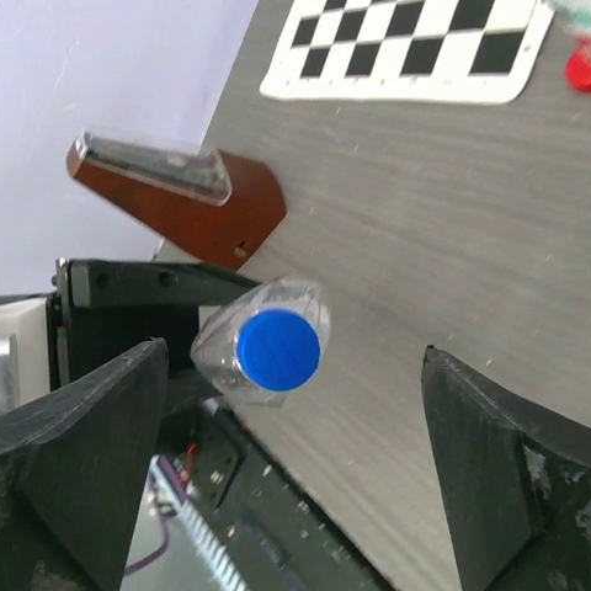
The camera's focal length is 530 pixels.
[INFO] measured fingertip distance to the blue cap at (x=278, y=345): 4 centimeters
